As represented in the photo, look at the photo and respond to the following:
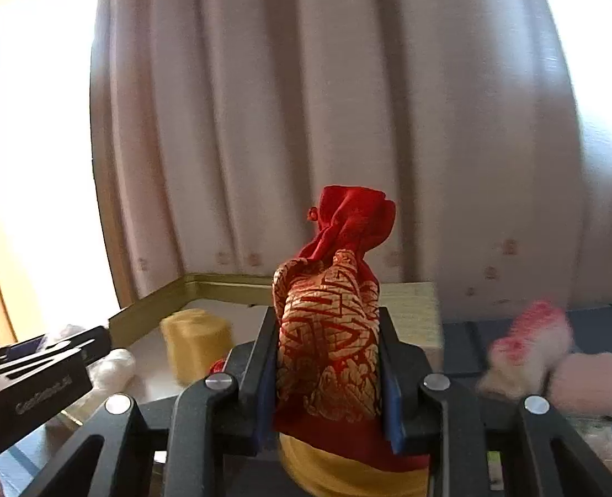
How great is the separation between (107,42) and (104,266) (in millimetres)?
374

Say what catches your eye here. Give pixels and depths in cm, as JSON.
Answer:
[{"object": "white roll", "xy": [116, 365], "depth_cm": 25.8}, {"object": "round yellow tin", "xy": [352, 484], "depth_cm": 13.7}]

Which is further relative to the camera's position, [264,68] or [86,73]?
[86,73]

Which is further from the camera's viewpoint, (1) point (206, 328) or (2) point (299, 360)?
(1) point (206, 328)

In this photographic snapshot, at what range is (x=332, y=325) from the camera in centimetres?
9.4

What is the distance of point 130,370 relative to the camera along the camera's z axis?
27.0 centimetres

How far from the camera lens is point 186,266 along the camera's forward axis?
0.438m

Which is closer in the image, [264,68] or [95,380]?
[95,380]

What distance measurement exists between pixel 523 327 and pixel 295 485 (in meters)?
0.210

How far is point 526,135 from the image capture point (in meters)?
0.267

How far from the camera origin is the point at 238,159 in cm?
34.0

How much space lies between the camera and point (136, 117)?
0.352m

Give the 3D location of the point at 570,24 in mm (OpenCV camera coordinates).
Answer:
(288, -242, 223)

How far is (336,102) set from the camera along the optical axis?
0.299m

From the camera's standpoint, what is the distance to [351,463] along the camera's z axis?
13.9 centimetres

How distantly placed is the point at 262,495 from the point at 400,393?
0.526 feet

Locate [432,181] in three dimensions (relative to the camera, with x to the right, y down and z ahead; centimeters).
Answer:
(12.5, -6.6, 31.4)

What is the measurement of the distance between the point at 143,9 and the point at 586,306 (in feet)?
2.179
